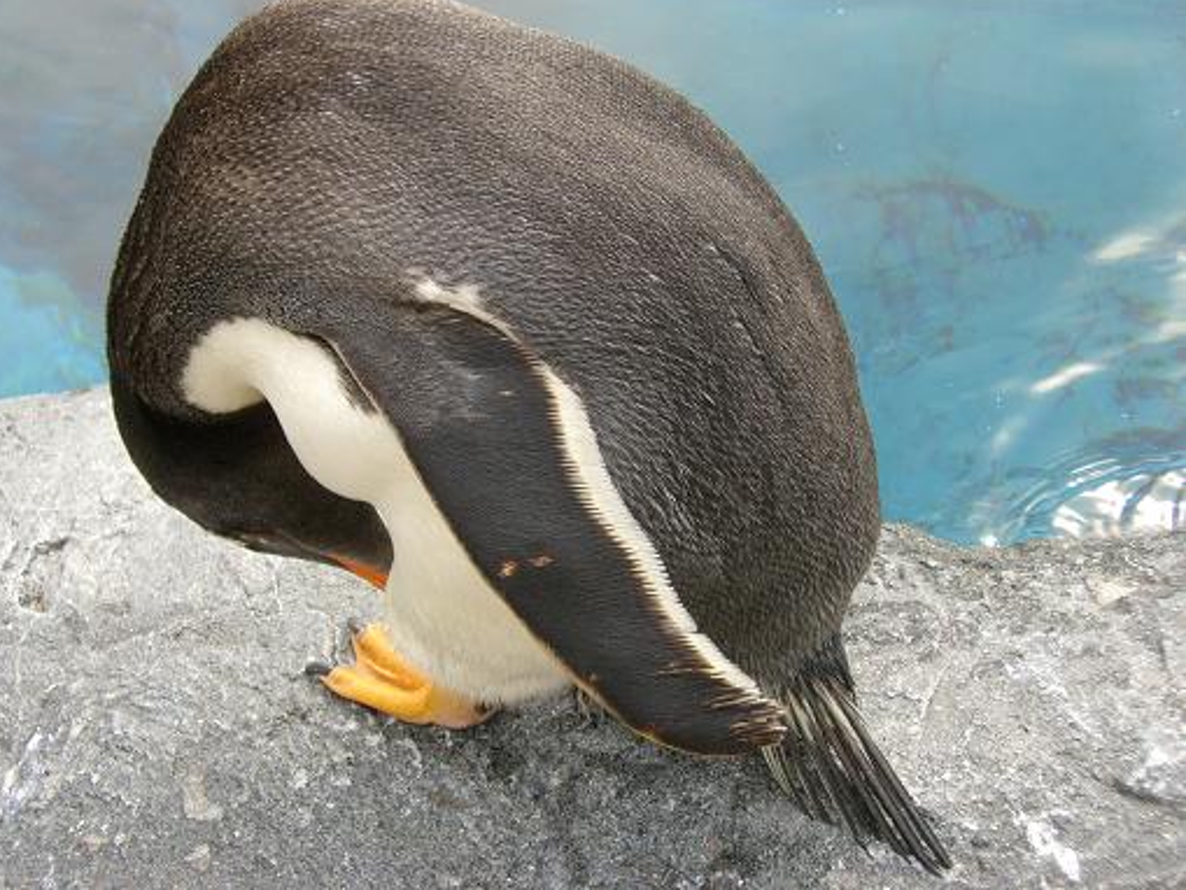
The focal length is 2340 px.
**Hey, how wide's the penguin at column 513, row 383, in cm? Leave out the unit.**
29.2

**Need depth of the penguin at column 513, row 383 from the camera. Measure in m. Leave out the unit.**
0.944

